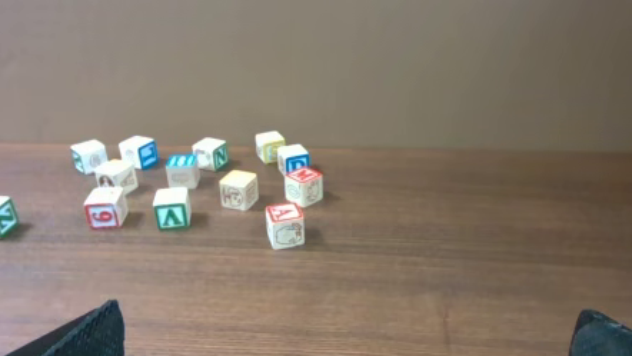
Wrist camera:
the depth at the surface at (x=488, y=163)?
0.582 meters
Along the camera's depth axis, how much farther is the surface at (x=262, y=295) than the surface at (x=501, y=346)?
0.058 meters
Work out how far the surface at (x=17, y=170) is from the camera's viewpoint.
0.595 meters
Distance of the surface at (x=196, y=208) from the lens?
0.507 meters
distance from camera to the surface at (x=30, y=95)?
0.643 meters
distance from camera to the surface at (x=67, y=348)?
0.081 meters
What distance separates the surface at (x=30, y=95) from the surface at (x=67, y=348)?
0.672 meters
